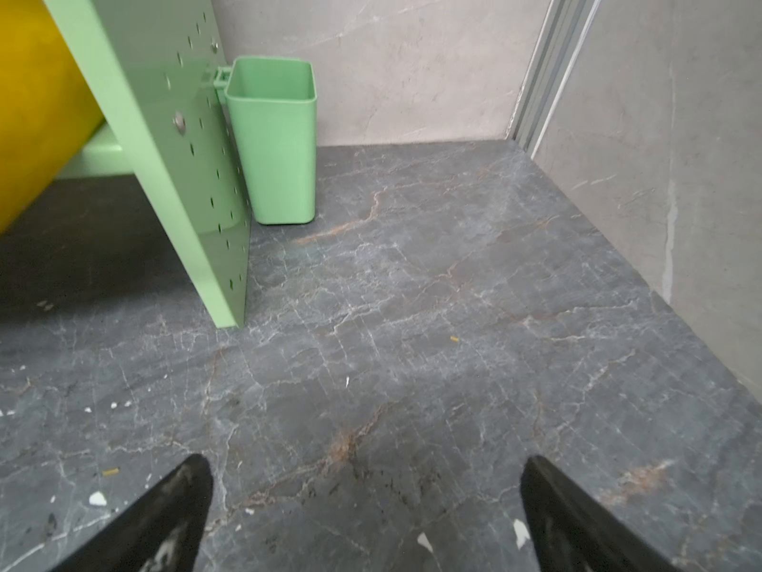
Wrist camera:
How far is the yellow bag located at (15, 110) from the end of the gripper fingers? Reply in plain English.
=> The yellow bag located at (15, 110) lies roughly 15 cm from the fingertips.
